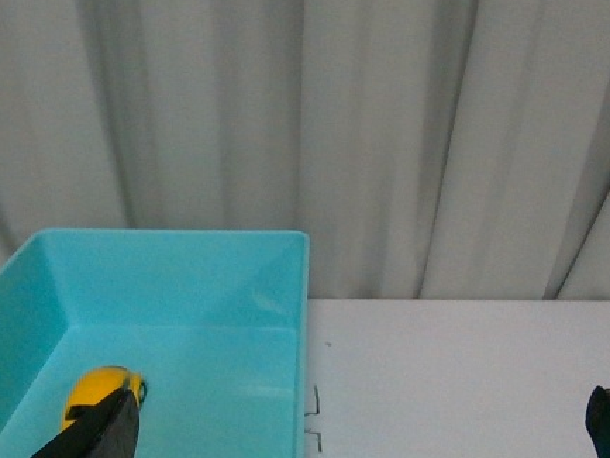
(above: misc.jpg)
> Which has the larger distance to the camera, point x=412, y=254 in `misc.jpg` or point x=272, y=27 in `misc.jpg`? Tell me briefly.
Point x=412, y=254 in `misc.jpg`.
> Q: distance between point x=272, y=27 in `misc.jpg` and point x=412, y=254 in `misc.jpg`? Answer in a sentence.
I get 0.245 metres.
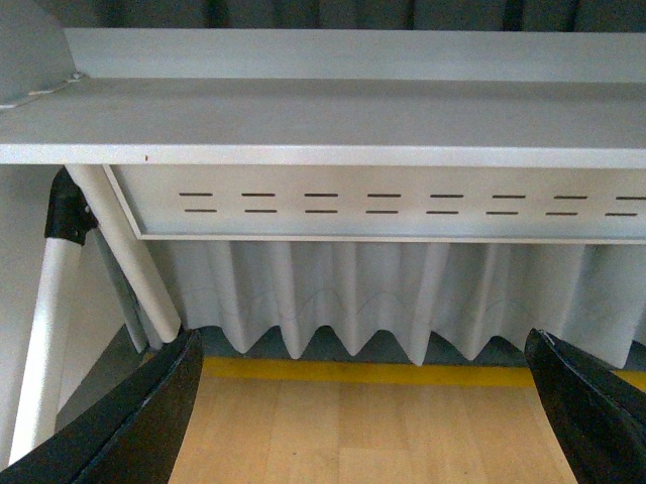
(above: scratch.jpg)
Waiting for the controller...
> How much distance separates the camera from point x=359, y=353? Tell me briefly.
0.812 metres, roughly.
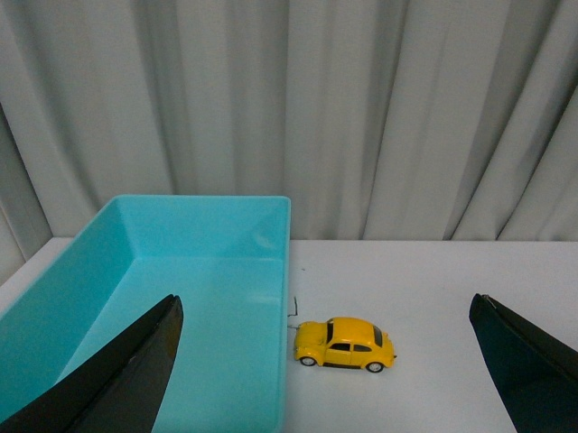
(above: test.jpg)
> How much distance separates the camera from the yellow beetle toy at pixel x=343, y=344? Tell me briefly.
Roughly 0.364 metres.
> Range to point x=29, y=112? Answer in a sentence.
Point x=29, y=112 sits about 0.454 metres away.
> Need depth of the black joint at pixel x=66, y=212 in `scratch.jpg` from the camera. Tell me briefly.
Depth: 0.521 metres.
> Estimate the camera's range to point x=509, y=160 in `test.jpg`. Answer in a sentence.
Its depth is about 0.494 metres.
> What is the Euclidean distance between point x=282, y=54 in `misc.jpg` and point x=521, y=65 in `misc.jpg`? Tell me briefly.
~0.189 metres
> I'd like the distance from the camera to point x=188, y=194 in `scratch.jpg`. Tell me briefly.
About 0.552 metres from the camera.
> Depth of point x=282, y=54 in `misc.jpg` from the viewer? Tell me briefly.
Roughly 0.463 metres from the viewpoint.
